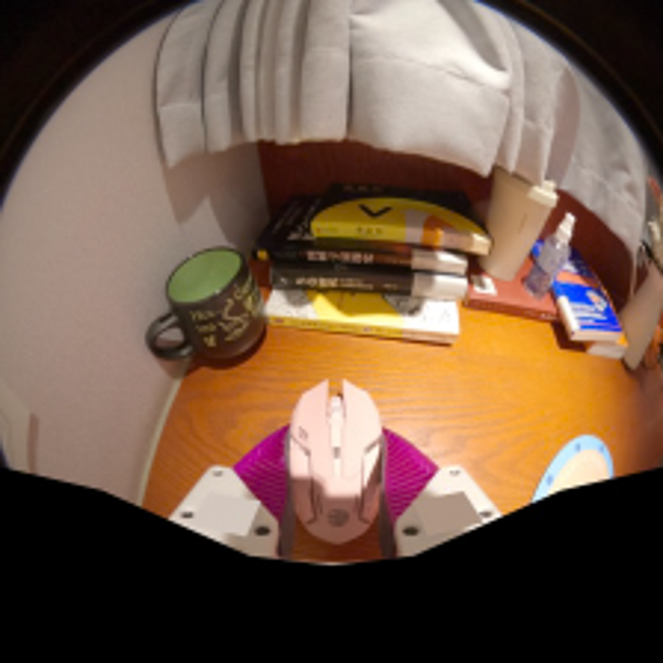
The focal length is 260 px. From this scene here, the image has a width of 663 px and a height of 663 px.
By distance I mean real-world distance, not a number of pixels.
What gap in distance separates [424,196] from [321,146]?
0.171 m

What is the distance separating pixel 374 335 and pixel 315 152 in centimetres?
28.9

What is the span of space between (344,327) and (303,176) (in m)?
0.265

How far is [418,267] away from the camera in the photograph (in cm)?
25.9

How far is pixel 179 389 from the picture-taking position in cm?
25.0

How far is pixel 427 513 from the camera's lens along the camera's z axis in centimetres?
6.8

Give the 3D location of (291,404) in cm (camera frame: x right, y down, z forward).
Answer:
(-3.9, 7.0, 23.9)

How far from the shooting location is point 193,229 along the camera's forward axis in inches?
9.71

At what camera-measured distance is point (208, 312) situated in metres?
0.198

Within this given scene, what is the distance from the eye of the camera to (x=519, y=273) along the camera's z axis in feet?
1.012

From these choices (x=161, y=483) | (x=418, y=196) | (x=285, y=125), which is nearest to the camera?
(x=285, y=125)

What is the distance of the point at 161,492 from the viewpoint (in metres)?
0.175

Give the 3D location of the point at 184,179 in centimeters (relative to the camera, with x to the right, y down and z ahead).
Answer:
(-15.6, -16.1, 20.6)

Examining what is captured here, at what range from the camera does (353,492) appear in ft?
0.335

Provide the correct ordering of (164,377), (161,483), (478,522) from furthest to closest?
(164,377) > (161,483) > (478,522)

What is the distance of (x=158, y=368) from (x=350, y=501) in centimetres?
22.6

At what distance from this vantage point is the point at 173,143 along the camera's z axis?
0.150 m

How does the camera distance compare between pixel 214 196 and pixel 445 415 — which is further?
pixel 214 196

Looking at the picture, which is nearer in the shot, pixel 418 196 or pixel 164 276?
pixel 164 276

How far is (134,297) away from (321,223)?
21.0 centimetres

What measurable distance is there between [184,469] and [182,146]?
1.018 feet

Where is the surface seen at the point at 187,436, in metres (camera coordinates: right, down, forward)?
(-0.146, 0.107, 0.216)

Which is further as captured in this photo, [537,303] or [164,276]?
[537,303]
